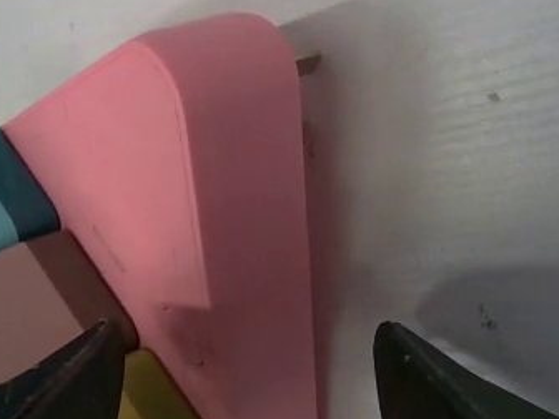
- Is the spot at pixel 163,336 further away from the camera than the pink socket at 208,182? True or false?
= True.
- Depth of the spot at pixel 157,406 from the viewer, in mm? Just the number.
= 154
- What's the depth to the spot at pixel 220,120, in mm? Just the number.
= 123
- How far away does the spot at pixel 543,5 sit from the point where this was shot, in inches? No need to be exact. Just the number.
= 5
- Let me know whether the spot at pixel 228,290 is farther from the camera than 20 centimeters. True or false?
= False.
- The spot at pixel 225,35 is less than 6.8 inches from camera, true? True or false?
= True.
